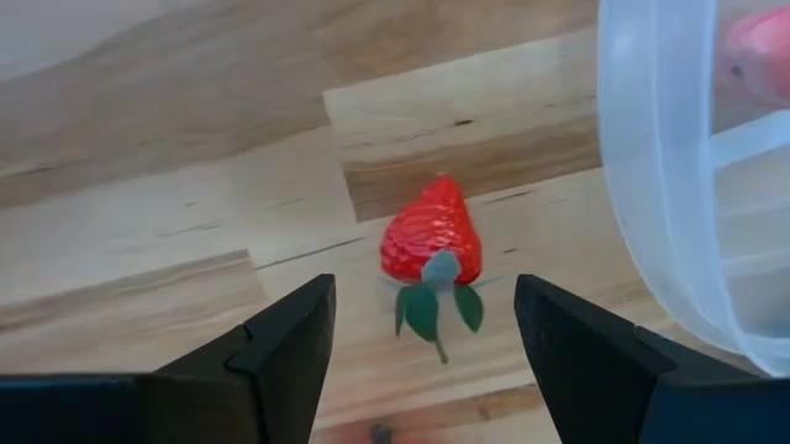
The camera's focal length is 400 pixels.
**How far ahead along the tool axis is the small red strawberry near (431, 234) from the TCP in cm? A rough figure will do.**
2 cm

**Gripper pointing at the small red strawberry near (431, 234) with under 2 cm of offset from its axis? Write 1 for yes and 0 for no.**
1

